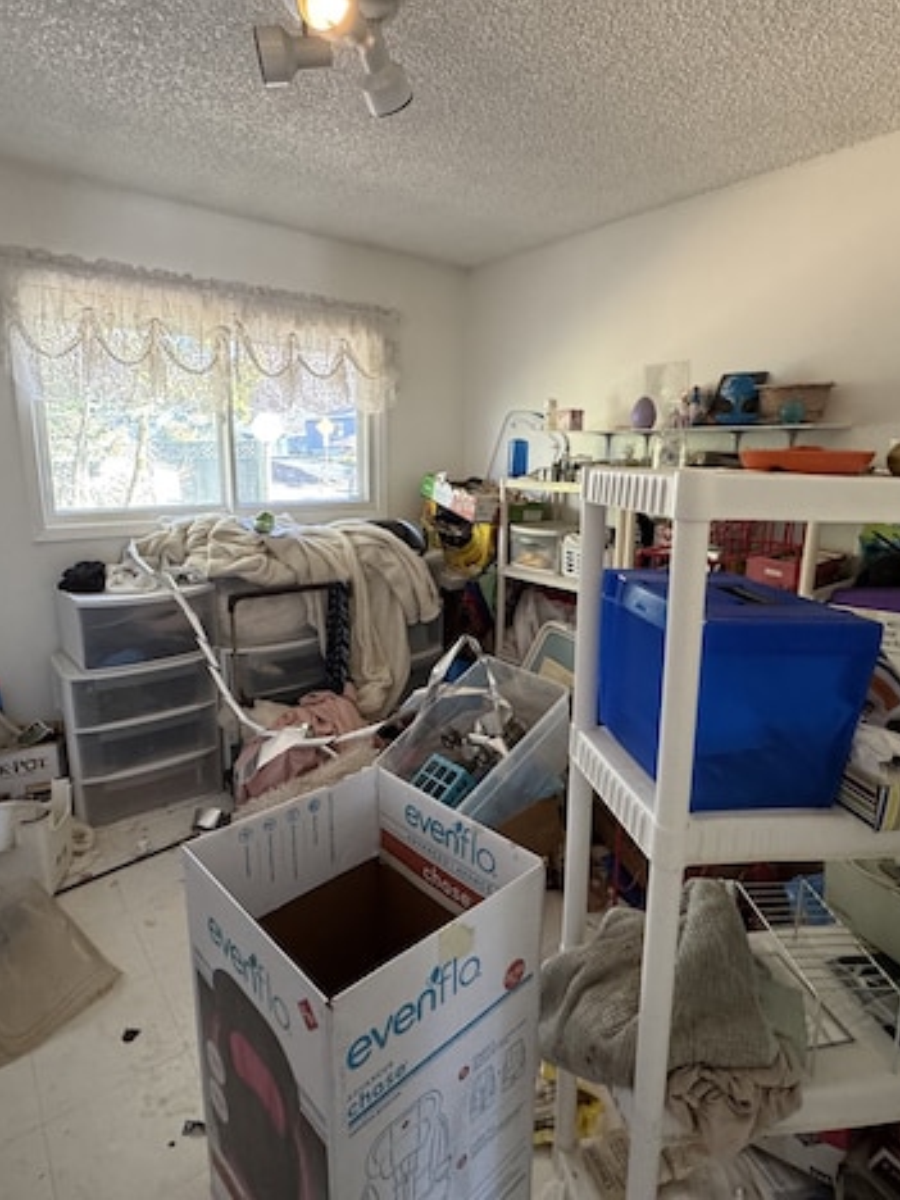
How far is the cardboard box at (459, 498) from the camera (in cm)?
304.3
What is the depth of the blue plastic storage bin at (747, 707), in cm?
64.9
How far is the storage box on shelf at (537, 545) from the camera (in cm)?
277.2
